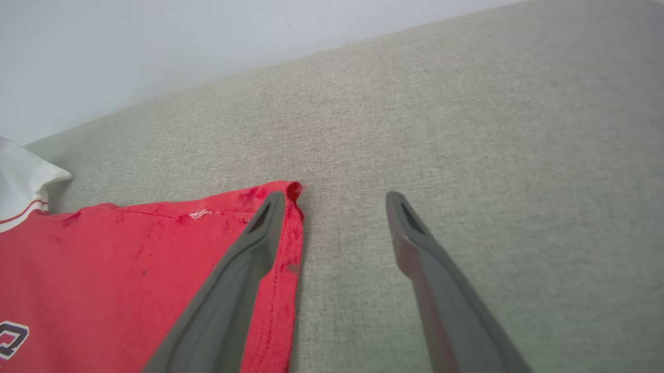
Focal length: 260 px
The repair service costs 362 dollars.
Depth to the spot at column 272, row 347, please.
Its depth is about 13.0 centimetres.
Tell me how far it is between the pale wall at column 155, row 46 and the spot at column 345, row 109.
Best guess: 46.5 centimetres.
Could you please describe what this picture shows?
Two dark gripper fingers reach over a grey, textured surface with a red piece of fabric lying on the left, next to a bit of white fabric at the edge.
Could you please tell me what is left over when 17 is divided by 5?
The remainder is 2 when 17 is divided by 5.
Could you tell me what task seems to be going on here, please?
The gripper seems to be handling or getting ready to handle a piece of cloth, perhaps to fold it.
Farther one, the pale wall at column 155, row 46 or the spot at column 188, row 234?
The pale wall at column 155, row 46 sits farther back.
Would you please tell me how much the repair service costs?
The repair service costs 362 dollars.
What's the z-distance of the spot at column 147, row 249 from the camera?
It's roughly 18.4 centimetres from the lens.
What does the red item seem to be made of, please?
Cloth or fabric
